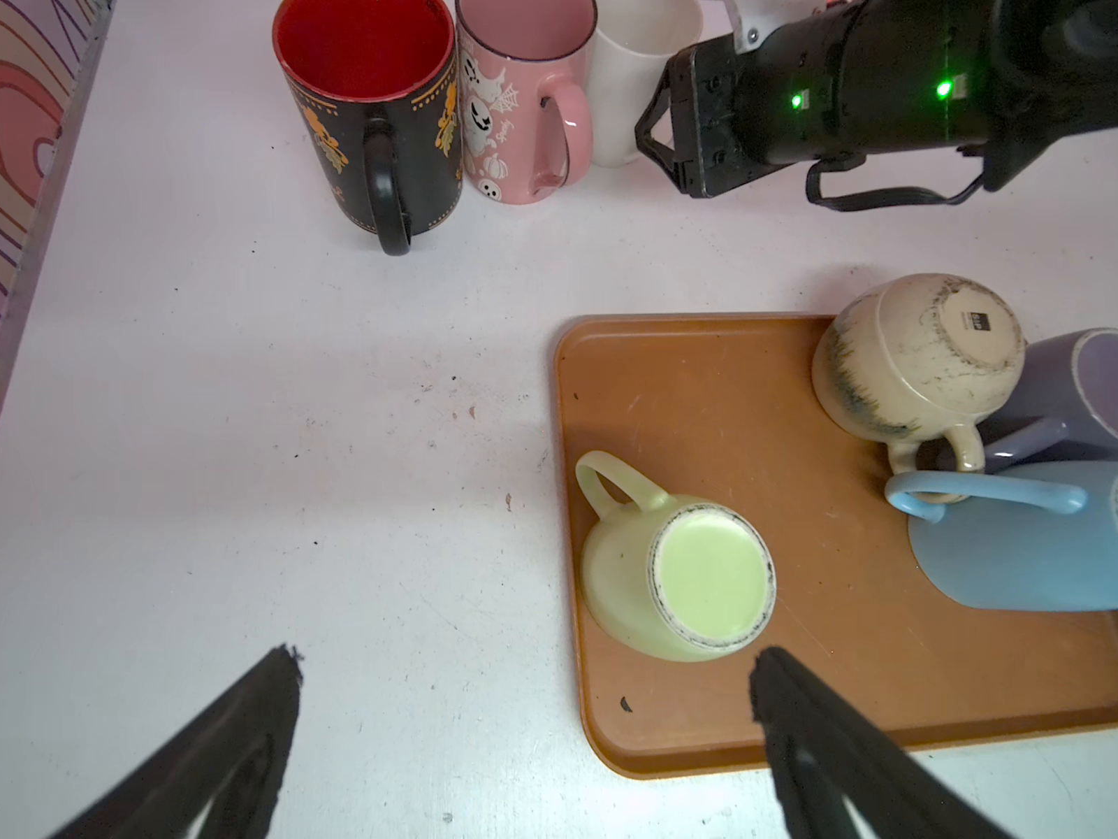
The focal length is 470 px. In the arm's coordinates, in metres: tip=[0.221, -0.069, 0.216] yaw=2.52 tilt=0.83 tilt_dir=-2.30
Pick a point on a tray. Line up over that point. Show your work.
Tray: at (708, 392)
Going straight down, the gripper lands at: (487, 623)
Error right in the picture ≈ 0.157 m
Error up in the picture ≈ 0.145 m
Picture right, in the arm's axes = (cos(yaw), sin(yaw)) = (cos(2.52), sin(2.52)) = (-0.813, 0.582)
Picture up, in the arm's axes = (-sin(yaw), cos(yaw)) = (-0.582, -0.813)
Move = error right * picture right + error up * picture up = 0.157 * (-0.813, 0.582) + 0.145 * (-0.582, -0.813) = (-0.212, -0.027) m
Goal = tip + move = (0.221, -0.069) + (-0.212, -0.027) = (0.009, -0.096) m
Length of the move = sqrt((-0.212)^2 + (-0.027)^2) = 0.214 m
Already lined up (within 0.02 m)? 0.214 >= 0.02, so no
